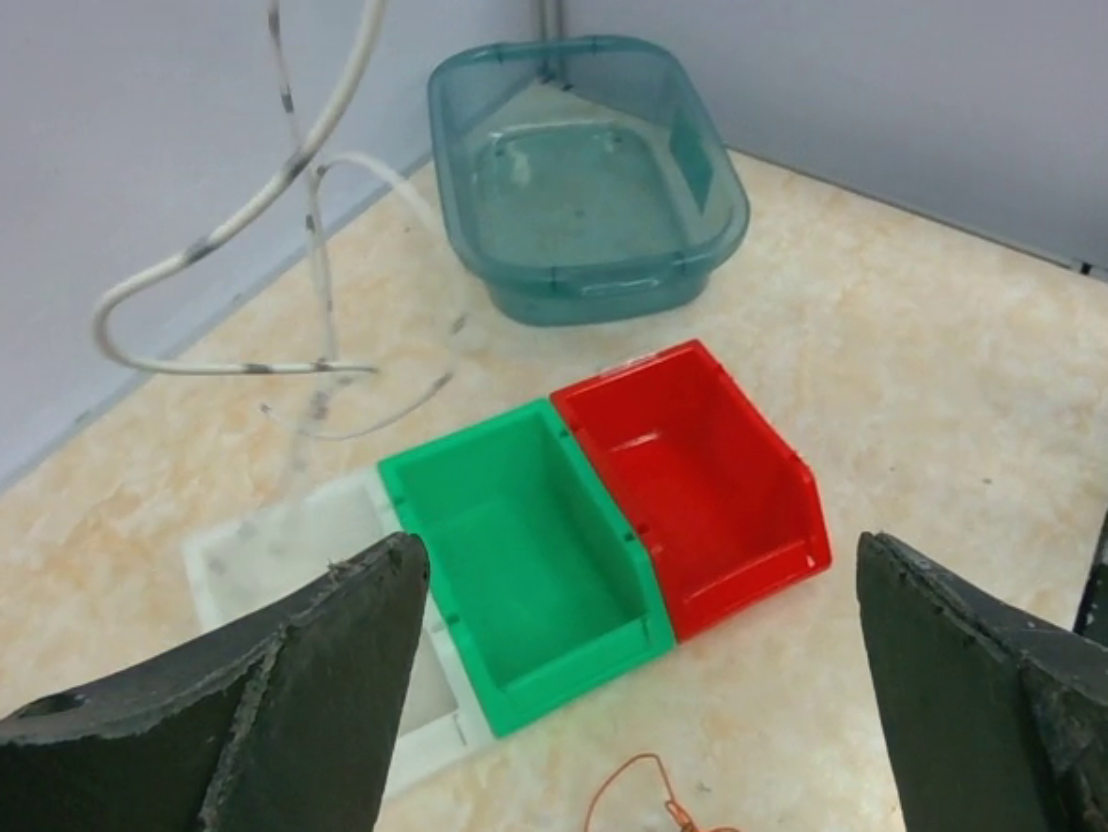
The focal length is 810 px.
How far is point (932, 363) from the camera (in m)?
0.68
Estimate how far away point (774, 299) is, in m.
0.73
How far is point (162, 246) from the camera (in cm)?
65.1
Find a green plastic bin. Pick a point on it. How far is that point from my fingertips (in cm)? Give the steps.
Where the fingertips would meet: at (638, 556), depth ≈ 14.9 cm
Green plastic bin: at (545, 586), depth ≈ 54.8 cm
Ahead = object depth - fingertip depth = 54.8 - 14.9 = 39.9 cm
Right of the fingertips ≈ -6.3 cm
Down from the fingertips ≈ 7.3 cm
Straight-line distance = √(ahead² + right² + down²) = √(39.9² + (-6.3)² + 7.3²) = 41.0 cm
